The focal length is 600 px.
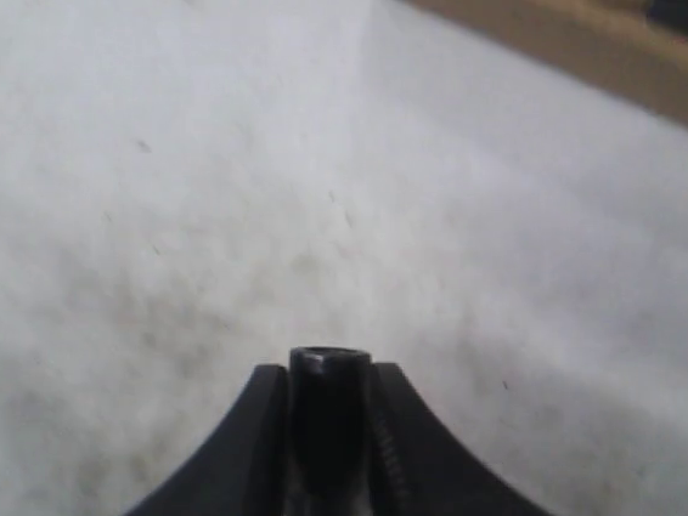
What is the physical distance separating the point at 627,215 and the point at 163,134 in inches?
5.65

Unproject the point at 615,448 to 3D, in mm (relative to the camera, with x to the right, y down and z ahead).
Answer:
(72, 50, 162)

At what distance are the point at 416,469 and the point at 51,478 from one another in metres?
0.17

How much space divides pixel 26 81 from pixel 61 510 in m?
0.15

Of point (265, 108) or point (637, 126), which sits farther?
point (265, 108)

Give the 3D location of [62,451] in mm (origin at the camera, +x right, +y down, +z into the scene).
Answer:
(-94, 65, 200)

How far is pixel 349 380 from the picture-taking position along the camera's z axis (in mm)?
110

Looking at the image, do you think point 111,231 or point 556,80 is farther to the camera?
point 111,231

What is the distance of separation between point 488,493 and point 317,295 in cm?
11.2

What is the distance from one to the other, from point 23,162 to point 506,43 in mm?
166

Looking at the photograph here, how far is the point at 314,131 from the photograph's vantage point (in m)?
0.18

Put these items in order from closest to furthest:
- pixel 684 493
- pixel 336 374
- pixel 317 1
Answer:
pixel 336 374 < pixel 684 493 < pixel 317 1

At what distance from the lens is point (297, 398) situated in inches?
4.31

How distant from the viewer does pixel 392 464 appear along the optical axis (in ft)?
0.29

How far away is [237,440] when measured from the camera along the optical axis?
0.09 meters

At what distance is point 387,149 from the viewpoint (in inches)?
7.05

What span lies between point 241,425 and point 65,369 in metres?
0.14

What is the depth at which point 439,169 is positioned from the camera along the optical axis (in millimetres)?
176

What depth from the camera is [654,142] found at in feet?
0.53

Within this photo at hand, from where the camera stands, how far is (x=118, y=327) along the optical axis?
0.648 feet

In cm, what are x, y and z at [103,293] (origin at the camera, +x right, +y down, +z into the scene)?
(-8.1, 1.2, 19.9)

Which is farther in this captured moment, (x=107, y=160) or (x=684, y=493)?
(x=107, y=160)

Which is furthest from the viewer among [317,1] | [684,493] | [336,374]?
[317,1]
